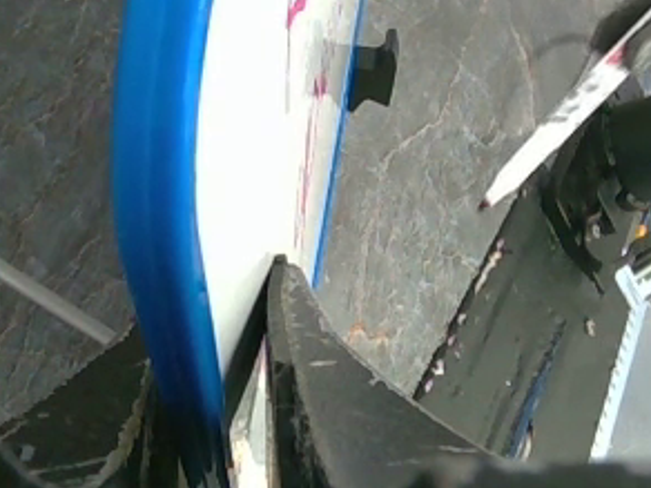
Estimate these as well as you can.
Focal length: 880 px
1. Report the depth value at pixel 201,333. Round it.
8 centimetres
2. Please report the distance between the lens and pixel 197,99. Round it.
6 centimetres
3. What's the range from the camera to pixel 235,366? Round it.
11 centimetres
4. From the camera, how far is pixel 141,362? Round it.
10 centimetres
